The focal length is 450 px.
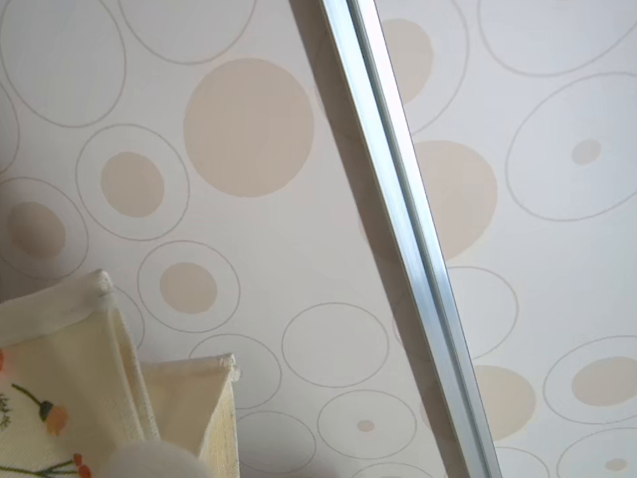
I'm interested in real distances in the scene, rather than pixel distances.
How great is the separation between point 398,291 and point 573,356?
173mm

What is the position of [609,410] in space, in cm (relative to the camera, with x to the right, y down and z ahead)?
(26.9, 15.8, 52.2)

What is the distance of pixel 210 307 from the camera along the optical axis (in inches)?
17.37

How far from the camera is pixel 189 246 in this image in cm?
40.9

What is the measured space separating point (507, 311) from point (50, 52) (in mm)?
444

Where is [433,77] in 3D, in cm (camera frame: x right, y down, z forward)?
(7.6, -10.8, 36.6)

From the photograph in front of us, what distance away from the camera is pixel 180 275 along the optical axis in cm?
42.2

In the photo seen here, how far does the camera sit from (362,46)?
0.323 m

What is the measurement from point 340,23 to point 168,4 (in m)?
0.124

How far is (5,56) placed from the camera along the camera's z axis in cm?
31.7

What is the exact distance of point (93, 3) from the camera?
12.28 inches

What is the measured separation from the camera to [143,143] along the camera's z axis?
1.186ft

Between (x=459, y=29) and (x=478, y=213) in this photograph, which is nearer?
(x=459, y=29)

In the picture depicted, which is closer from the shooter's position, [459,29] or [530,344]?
[459,29]

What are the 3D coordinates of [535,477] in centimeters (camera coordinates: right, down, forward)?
(22.6, 24.6, 56.2)

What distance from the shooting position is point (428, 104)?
0.374 metres

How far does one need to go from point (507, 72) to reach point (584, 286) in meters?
0.193

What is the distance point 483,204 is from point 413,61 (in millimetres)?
125

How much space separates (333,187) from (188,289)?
0.166m

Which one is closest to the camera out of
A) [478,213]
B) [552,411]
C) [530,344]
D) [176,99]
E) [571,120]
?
[176,99]

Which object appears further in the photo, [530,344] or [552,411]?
[552,411]

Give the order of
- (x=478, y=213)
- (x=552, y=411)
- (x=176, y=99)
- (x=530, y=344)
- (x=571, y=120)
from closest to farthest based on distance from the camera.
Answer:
(x=176, y=99), (x=571, y=120), (x=478, y=213), (x=530, y=344), (x=552, y=411)

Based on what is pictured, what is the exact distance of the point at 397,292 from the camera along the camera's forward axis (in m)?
0.447
